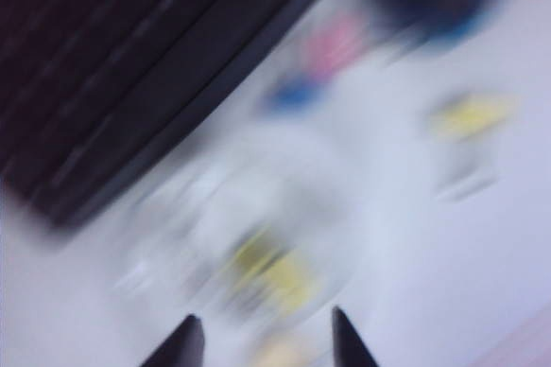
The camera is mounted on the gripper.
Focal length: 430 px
(1) how far ahead of the gripper tips is the blurred box at <258, 255> along its axis
Reply in plain English.
Solution: The forward distance from the fingertips along the gripper's pointing direction to the blurred box at <258, 255> is 107 millimetres.
(2) how much do we shift the wrist sideways to center the fingers on the blurred box at <258, 255>
Reply in plain English.
Solution: The off-center distance of the blurred box at <258, 255> from the gripper centerline is 19 millimetres to the left.
